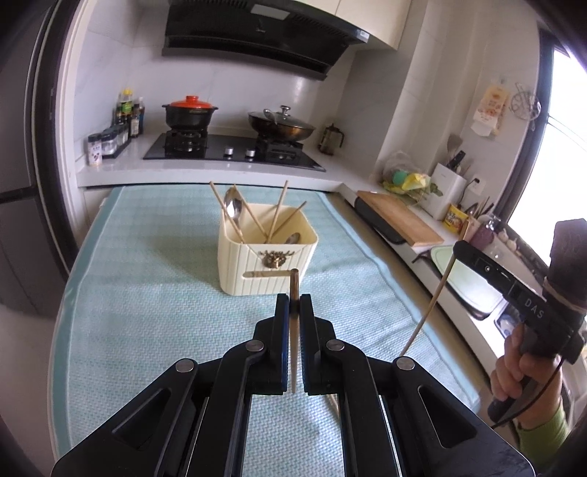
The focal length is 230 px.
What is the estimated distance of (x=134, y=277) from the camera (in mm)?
358

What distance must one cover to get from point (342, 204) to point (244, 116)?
2.501 feet

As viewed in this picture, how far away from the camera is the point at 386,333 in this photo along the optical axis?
42.2 cm

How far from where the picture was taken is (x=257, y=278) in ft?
1.286

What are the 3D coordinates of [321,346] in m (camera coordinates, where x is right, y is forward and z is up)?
(0.012, 0.081, -0.040)

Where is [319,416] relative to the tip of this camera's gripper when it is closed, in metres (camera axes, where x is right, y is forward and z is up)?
(0.041, 0.129, -0.219)

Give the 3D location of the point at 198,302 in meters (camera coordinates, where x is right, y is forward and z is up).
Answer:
(-0.166, 0.372, -0.105)

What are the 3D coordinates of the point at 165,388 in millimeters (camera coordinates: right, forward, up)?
(-41, 54, -47)

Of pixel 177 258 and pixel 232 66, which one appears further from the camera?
pixel 232 66

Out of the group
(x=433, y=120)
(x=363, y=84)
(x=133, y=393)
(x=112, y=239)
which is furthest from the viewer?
(x=363, y=84)

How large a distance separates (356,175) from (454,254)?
37.96 inches

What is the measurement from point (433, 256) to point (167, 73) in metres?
1.409

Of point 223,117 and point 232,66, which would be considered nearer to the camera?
point 232,66

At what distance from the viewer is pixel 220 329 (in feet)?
1.127

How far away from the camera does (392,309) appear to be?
18.86 inches

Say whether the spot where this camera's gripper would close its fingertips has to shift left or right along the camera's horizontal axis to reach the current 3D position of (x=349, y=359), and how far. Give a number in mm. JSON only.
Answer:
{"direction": "right", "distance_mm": 20}

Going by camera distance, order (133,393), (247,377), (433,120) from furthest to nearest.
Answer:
1. (433,120)
2. (133,393)
3. (247,377)

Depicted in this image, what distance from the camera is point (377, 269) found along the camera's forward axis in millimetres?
581

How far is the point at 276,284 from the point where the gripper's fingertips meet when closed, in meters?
0.290

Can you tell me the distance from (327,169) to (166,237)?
77.1 cm

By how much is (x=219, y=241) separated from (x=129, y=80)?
44.66 inches

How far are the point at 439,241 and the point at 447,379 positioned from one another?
484mm

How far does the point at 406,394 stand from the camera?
0.172ft

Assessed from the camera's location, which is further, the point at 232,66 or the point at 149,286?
the point at 232,66

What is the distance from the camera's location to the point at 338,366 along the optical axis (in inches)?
2.79

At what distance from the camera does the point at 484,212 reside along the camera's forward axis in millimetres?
729

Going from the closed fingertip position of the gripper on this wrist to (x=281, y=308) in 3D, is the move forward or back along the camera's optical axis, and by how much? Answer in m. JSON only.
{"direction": "back", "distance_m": 0.025}
